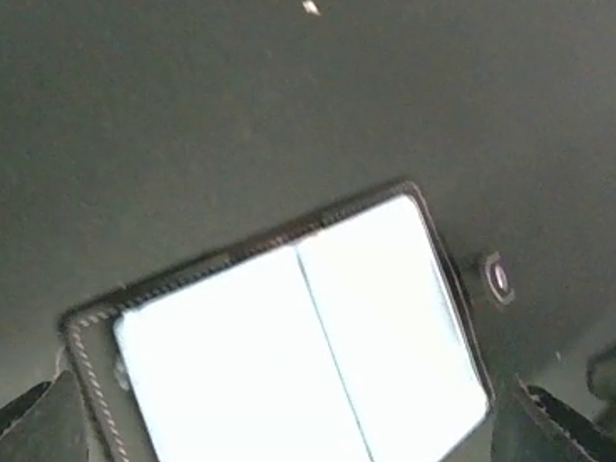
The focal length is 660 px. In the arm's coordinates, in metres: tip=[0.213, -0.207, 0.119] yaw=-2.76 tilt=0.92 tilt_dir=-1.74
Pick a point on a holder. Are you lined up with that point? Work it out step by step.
Holder: pixel (302, 370)
Where the gripper would land if lowered straight down: (68, 403)
Gap right in the image: about 0.071 m
Gap up in the image: about 0.010 m
Image right, in the arm's axes = (cos(yaw), sin(yaw)) = (cos(-2.76), sin(-2.76)) = (-0.928, -0.372)
Image up, in the arm's axes = (-sin(yaw), cos(yaw)) = (0.372, -0.928)
Move = gap right * image right + gap up * image up = 0.071 * (-0.928, -0.372) + 0.010 * (0.372, -0.928) = (-0.062, -0.036) m
New position = tip + move = (0.213, -0.207) + (-0.062, -0.036) = (0.151, -0.243) m
Length of the move = sqrt((-0.062)^2 + (-0.036)^2) = 0.072 m
Lined up (within 0.02 m)? 0.072 >= 0.02, so no
